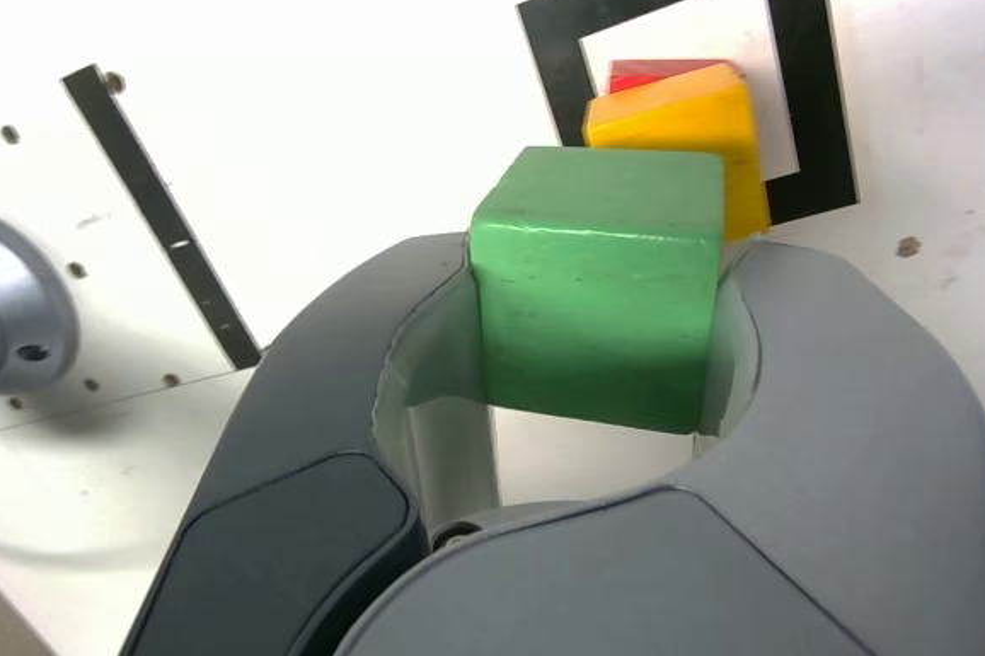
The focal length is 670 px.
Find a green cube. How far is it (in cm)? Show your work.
Position in the image: (599, 287)
Edges: (476, 279), (716, 294)
Size in pixels = sqrt((716 - 476)^2 + (294 - 279)^2) = 240 px
True size: about 3.7 cm
Depth = focal length * true size / size in pixels = 670 * 3.7 / 240 = 10.3 cm
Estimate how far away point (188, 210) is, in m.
0.296
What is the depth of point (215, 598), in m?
0.062
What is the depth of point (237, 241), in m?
0.298
